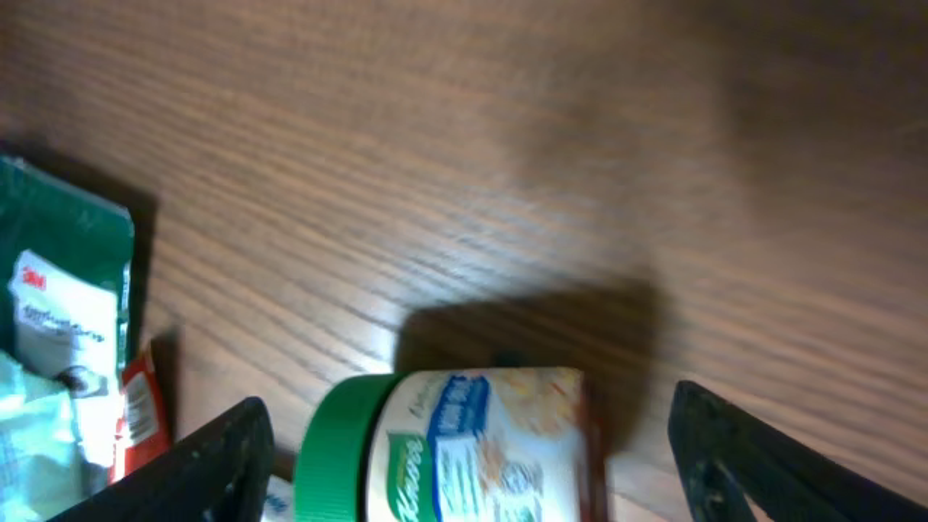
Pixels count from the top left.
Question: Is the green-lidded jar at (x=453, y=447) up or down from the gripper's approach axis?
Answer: Down

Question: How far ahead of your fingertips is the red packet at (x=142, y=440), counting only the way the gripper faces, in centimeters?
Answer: ~9.2 cm

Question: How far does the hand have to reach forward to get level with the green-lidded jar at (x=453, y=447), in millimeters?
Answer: ~22 mm

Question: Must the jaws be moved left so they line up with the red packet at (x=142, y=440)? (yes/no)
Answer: Yes

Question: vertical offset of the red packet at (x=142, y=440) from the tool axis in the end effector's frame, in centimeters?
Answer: 9.8 cm down

